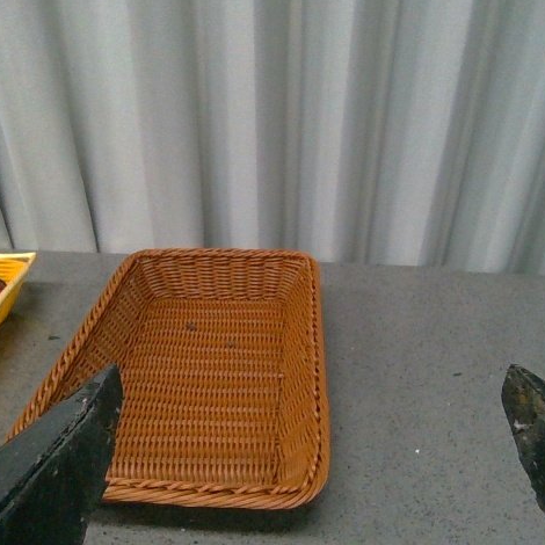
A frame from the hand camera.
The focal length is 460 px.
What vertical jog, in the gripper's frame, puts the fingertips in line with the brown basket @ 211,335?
Go 26.5 centimetres down.

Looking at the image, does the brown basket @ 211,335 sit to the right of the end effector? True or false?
false

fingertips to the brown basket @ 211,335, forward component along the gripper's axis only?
About 35.5 centimetres, forward only.

